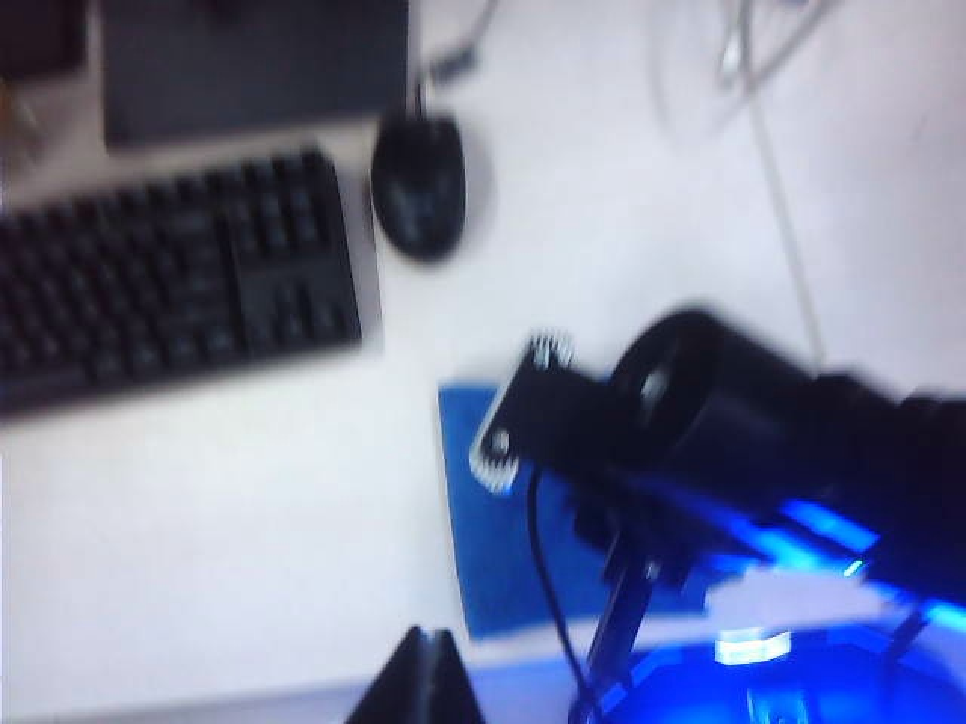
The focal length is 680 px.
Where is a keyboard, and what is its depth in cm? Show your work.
Position in the image: (209, 270)
Opposite edges: (145, 183), (184, 375)
Apparent span = sqrt((184 - 145)**2 + (375 - 183)**2) = 196 px
Actual span ~ 12.9 cm
Depth = focal length * actual span / apparent span = 680 * 12.9 / 196 = 44.8 cm
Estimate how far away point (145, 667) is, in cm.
42.4
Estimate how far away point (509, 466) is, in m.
0.293
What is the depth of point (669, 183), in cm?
45.8
